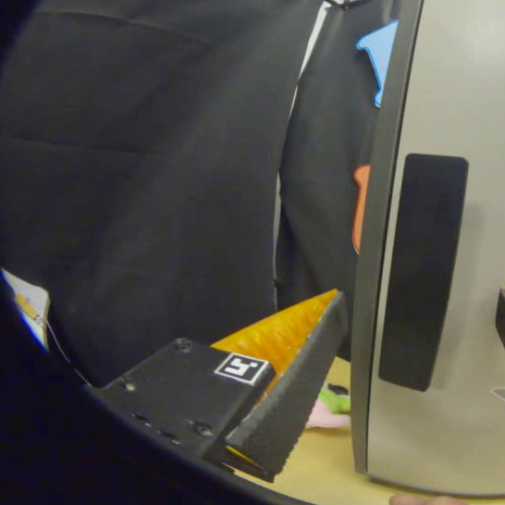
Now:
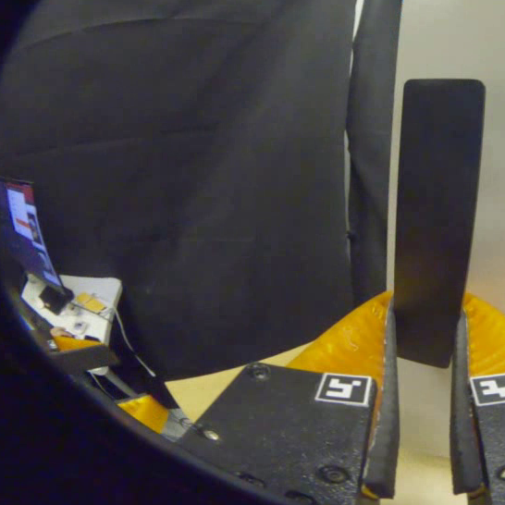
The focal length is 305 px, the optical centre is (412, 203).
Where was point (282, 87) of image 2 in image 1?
[223, 116]
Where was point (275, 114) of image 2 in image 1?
[211, 144]
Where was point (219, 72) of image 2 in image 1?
[166, 91]
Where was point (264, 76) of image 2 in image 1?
[208, 102]
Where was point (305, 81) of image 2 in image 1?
[246, 114]
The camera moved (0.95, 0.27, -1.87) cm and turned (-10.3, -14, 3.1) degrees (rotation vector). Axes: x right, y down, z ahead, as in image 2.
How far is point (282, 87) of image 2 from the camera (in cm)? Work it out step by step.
Same point in image 1: (223, 116)
Lens distortion: too large to triangulate
Depth by eye ≈ 63.8 cm
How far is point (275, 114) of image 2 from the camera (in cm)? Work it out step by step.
Same point in image 1: (211, 144)
Lens distortion: too large to triangulate
Depth by eye ≈ 64.2 cm
